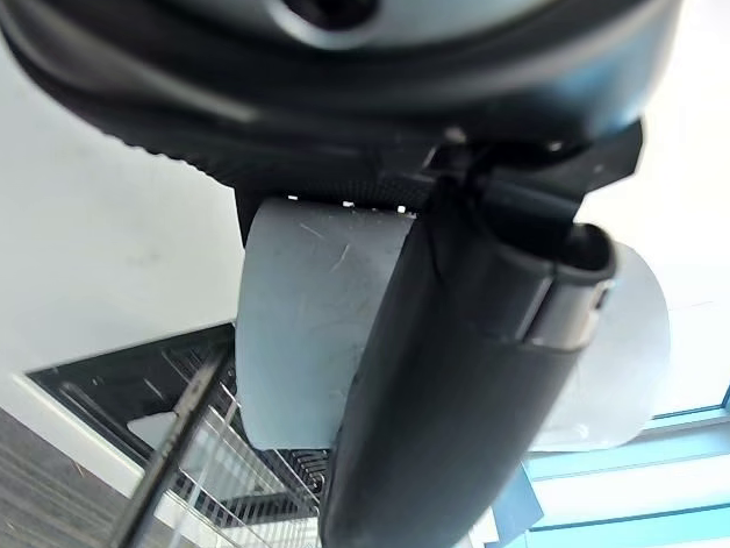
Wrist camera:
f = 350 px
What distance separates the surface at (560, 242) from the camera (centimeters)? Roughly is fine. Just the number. 6
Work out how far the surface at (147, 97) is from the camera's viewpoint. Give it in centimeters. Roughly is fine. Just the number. 5
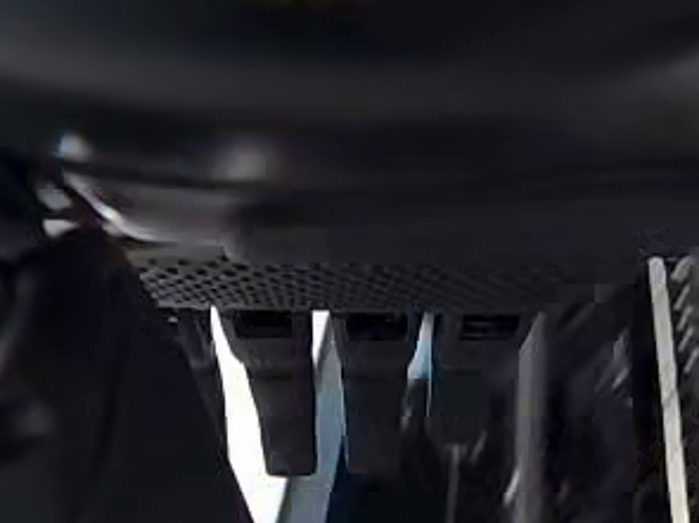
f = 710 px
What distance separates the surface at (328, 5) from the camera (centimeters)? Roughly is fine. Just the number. 5
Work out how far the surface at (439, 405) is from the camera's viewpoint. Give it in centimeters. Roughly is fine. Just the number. 16
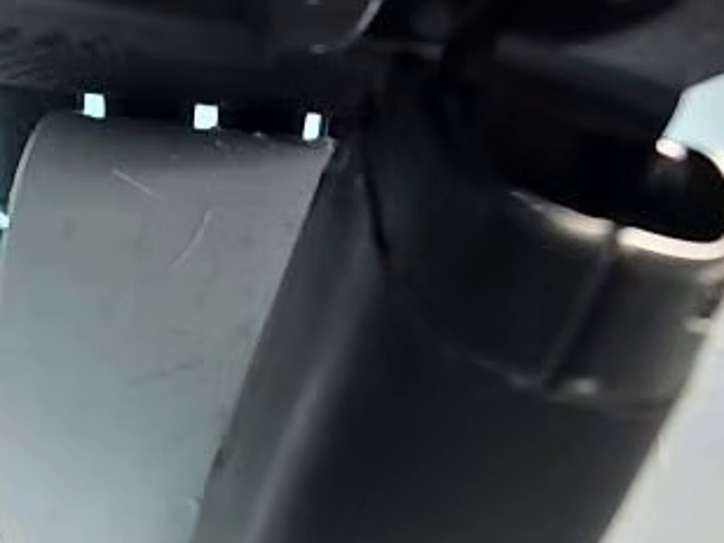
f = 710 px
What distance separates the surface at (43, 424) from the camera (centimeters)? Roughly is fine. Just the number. 8
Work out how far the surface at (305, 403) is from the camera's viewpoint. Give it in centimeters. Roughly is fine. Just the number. 6
